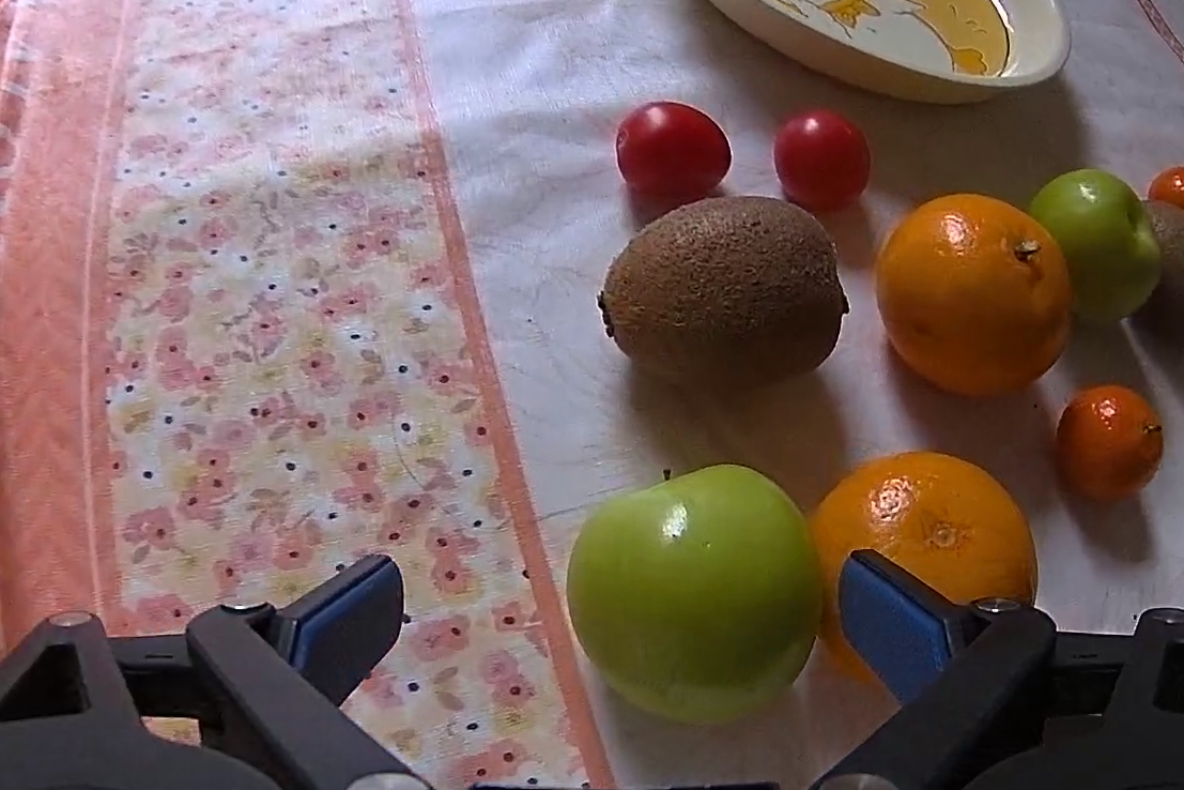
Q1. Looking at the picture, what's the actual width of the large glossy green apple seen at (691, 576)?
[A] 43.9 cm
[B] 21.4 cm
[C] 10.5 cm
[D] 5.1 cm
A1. D

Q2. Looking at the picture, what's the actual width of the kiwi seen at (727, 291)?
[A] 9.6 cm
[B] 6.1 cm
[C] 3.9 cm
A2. B

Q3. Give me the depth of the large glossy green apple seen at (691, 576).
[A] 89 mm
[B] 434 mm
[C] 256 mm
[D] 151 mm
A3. D

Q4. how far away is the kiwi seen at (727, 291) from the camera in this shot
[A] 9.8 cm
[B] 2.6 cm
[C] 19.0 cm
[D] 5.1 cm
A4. C

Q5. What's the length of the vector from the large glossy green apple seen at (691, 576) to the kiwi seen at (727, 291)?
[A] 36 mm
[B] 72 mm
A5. B

